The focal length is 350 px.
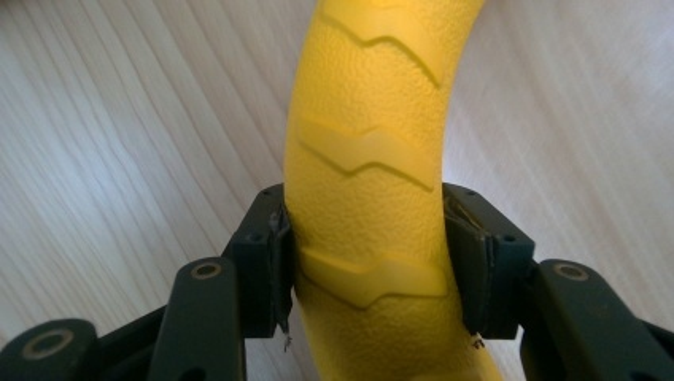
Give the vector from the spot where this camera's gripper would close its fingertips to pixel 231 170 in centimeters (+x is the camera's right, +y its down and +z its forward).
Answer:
(-4.6, -1.3, 1.1)

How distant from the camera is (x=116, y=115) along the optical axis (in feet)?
0.411

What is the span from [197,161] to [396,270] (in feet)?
0.281

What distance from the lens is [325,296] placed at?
7.6 centimetres

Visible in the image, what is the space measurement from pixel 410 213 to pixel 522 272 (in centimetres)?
2.5

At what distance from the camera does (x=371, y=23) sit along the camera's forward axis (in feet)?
0.223

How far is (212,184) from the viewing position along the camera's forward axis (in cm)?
12.3

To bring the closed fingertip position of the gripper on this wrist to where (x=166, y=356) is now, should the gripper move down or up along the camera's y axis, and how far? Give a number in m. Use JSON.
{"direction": "down", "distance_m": 0.017}

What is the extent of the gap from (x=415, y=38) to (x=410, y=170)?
0.086 feet

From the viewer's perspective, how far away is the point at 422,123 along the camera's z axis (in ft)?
0.235

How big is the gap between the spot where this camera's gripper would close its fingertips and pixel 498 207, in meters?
0.048

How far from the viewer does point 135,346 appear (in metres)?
0.064

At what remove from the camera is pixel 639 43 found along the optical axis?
119 mm

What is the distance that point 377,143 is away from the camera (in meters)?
0.069

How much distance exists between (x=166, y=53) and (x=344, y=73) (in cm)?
8.8

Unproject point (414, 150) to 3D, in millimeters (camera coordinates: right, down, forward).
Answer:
(16, -8, 71)

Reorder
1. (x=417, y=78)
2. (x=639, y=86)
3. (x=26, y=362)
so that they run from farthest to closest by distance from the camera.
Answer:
(x=639, y=86) > (x=417, y=78) > (x=26, y=362)

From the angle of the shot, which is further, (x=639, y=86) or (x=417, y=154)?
(x=639, y=86)

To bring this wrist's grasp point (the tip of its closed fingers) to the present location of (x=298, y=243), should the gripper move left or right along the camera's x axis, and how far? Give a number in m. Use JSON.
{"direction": "left", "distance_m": 0.018}

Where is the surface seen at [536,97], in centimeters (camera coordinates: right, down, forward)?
(7.0, -3.2, 12.0)

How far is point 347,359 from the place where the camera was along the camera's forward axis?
75 millimetres

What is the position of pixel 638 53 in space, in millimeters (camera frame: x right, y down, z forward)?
(104, -47, 119)

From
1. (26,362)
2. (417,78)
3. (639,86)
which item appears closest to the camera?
(26,362)

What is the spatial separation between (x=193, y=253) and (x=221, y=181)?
27mm

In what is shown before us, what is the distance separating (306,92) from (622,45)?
11.8cm

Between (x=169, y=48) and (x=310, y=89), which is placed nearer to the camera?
(x=310, y=89)
